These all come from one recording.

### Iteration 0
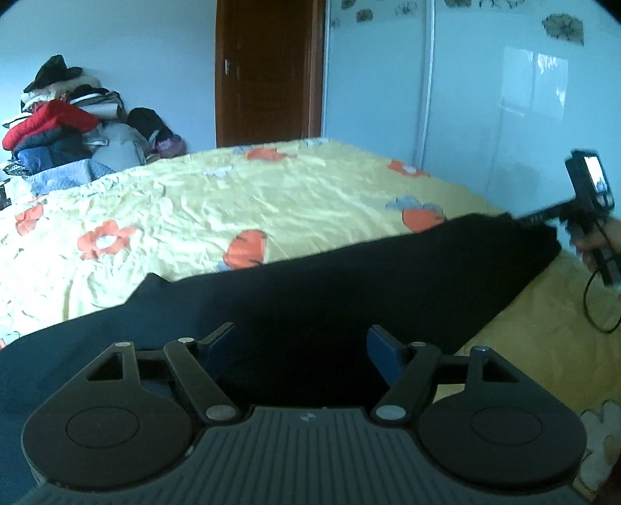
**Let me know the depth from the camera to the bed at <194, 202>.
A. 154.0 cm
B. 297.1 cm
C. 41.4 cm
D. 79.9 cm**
C

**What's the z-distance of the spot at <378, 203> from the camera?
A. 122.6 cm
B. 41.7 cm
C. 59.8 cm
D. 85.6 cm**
B


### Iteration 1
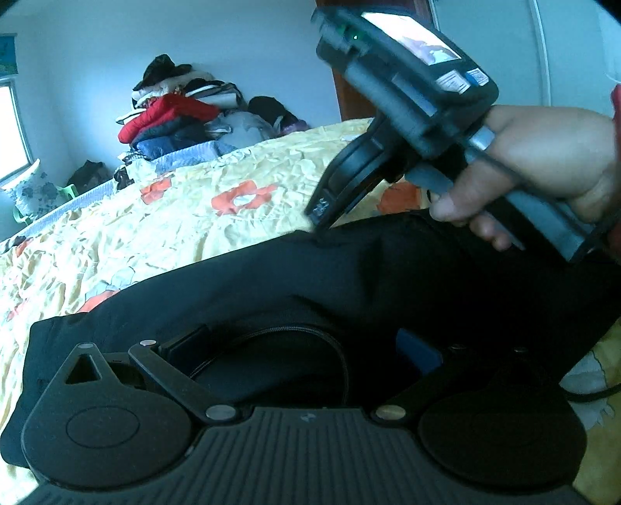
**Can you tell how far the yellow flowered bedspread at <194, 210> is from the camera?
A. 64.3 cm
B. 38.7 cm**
B

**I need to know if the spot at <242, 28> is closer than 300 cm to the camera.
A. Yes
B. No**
A


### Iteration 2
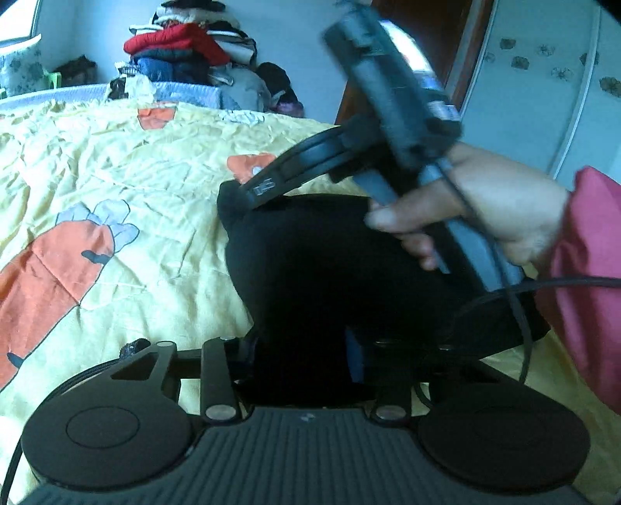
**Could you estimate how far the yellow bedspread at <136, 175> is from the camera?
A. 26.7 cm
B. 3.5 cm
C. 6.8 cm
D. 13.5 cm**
A

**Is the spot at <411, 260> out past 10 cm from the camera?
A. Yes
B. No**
A

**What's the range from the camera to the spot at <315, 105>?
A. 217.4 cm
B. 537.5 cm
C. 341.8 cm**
A

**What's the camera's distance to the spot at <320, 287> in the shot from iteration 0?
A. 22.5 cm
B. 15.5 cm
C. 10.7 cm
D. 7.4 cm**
A

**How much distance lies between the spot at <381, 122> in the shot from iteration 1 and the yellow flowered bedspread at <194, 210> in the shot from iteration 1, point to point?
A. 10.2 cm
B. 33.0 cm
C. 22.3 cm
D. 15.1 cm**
B

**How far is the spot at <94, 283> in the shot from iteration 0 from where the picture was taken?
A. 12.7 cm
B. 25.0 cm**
B

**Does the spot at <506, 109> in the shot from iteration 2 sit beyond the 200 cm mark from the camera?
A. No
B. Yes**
A

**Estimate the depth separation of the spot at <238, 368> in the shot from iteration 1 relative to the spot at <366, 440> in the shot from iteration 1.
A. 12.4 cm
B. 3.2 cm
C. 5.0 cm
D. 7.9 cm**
D

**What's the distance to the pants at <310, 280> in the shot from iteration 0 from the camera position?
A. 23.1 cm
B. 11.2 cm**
A

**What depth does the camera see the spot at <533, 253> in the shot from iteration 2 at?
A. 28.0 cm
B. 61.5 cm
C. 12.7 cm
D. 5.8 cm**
C

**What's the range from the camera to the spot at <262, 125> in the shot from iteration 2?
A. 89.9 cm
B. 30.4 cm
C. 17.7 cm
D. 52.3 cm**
D

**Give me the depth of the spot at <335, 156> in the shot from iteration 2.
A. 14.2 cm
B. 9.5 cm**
A

